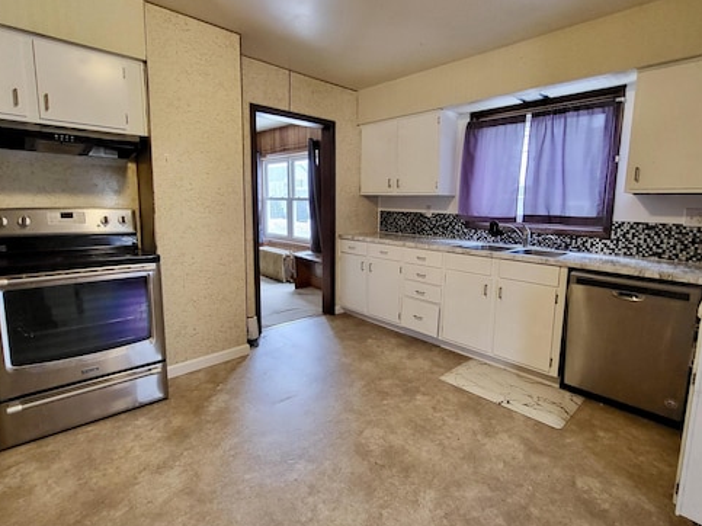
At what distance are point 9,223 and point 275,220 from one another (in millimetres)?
4779

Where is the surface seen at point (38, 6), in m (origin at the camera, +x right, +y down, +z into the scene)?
(-1.74, -1.44, 2.08)

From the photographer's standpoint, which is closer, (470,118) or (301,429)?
(301,429)

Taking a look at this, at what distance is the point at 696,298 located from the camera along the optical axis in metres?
1.97

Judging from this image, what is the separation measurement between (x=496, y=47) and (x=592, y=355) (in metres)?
2.42

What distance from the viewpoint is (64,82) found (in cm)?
219

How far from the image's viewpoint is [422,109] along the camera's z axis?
139 inches

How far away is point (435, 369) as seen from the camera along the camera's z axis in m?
2.91

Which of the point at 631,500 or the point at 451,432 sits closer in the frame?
the point at 631,500

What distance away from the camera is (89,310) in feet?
7.32

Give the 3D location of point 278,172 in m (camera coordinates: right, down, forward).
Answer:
(-1.32, -1.68, 6.74)

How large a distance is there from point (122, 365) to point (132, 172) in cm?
139

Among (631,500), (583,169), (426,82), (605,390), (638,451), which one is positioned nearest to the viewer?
(631,500)

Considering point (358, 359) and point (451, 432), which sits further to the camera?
point (358, 359)

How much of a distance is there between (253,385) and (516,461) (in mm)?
1739

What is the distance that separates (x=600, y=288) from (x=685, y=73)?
1.37m

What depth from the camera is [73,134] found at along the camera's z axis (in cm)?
225

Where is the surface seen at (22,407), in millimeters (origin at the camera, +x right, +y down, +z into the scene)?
(-1734, 762, 2023)

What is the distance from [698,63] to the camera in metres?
2.07

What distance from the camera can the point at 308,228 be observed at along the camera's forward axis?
632 centimetres

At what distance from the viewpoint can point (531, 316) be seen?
263 centimetres

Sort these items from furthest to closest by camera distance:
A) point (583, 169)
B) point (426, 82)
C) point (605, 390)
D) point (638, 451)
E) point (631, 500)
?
point (426, 82)
point (583, 169)
point (605, 390)
point (638, 451)
point (631, 500)

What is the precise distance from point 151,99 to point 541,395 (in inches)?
130
